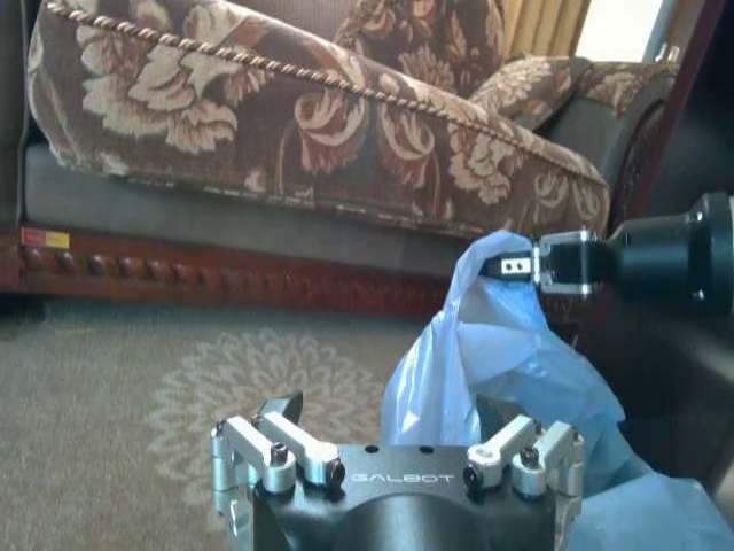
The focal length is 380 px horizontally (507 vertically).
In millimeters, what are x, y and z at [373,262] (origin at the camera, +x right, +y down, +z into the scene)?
(1, -28, 855)

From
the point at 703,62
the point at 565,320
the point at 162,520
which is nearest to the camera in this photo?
the point at 162,520

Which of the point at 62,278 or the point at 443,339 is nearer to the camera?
the point at 443,339

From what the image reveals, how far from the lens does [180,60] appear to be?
0.52 m

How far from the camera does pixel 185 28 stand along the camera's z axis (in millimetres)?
523

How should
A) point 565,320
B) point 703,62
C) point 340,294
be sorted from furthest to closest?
point 565,320 → point 340,294 → point 703,62

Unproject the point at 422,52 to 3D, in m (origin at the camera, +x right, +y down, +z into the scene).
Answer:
(0.181, -0.617, 1.358)

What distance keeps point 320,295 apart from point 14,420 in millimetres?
493

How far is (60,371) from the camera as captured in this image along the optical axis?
58.5cm

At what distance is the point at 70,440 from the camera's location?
0.50 meters

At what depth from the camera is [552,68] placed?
1225 mm

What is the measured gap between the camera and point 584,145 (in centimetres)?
119.6

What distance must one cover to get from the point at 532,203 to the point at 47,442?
0.97 m

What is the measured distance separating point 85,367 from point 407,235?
635 mm

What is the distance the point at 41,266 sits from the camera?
0.57 metres

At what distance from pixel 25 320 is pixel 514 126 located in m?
1.03

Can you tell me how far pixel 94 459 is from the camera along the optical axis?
1.610 feet

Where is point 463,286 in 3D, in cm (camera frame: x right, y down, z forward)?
(7.8, 0.5, 32.3)

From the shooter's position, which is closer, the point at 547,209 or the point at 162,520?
the point at 162,520

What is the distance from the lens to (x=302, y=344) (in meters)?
0.85

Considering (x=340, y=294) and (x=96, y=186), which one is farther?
(x=340, y=294)

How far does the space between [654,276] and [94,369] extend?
2.484ft

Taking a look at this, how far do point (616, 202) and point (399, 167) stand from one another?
860mm
